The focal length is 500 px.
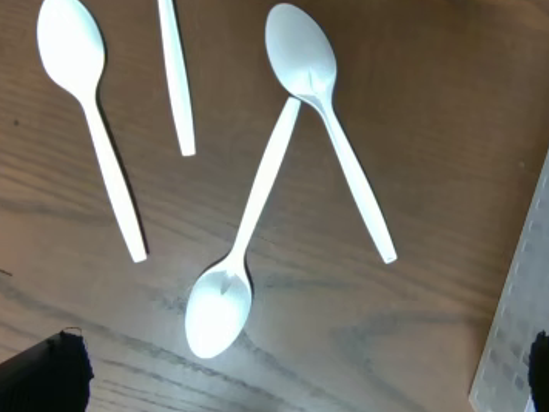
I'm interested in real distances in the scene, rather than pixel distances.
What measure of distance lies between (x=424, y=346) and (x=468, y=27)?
19.8 centimetres

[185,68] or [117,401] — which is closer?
[185,68]

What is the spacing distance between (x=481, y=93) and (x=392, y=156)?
0.219ft

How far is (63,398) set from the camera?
91mm

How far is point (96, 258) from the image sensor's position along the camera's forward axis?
0.31 metres

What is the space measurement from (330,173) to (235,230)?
2.66 inches

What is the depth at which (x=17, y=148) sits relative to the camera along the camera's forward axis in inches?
12.13

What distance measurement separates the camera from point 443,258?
30.4 centimetres

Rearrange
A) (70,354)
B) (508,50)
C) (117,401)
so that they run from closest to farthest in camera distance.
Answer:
(70,354)
(508,50)
(117,401)

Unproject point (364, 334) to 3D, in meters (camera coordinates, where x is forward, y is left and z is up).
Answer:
(0.311, -0.056, -0.079)

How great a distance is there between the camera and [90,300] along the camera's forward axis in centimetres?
31.5

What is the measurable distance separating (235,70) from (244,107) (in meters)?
0.02

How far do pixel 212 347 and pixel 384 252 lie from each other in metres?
0.12

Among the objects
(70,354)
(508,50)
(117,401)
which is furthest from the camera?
(117,401)

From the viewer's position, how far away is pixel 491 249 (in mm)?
303

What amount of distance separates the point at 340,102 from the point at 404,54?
1.92 inches

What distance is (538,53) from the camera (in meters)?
0.29

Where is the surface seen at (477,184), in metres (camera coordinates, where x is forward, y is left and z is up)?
(0.300, -0.125, 0.013)

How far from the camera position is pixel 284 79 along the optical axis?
0.967ft

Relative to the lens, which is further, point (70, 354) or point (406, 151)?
point (406, 151)

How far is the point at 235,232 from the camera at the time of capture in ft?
1.01

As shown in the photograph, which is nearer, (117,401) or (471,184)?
(471,184)

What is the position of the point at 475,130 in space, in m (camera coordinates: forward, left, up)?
(0.297, -0.123, 0.046)
